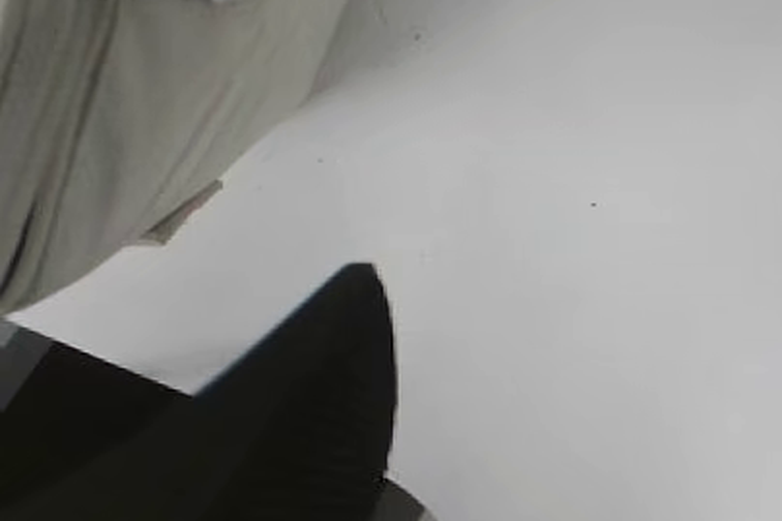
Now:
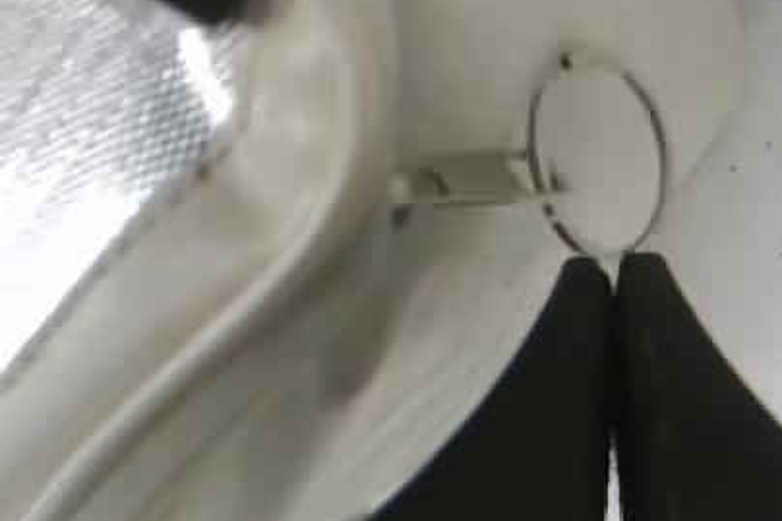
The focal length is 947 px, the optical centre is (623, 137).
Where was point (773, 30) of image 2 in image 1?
out of view
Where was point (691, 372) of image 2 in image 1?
on the gripper
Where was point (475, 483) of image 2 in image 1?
on the gripper
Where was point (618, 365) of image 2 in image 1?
on the gripper
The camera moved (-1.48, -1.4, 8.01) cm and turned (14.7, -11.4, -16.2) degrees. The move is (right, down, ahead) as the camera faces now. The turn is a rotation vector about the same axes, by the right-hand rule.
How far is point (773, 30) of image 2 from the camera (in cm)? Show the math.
Same point in image 1: out of view, so can't triangulate
Estimated depth: about 19.9 cm
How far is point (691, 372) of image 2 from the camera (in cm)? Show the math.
Same point in image 1: it moves with the camera, so can't triangulate
Estimated depth: about 8.9 cm
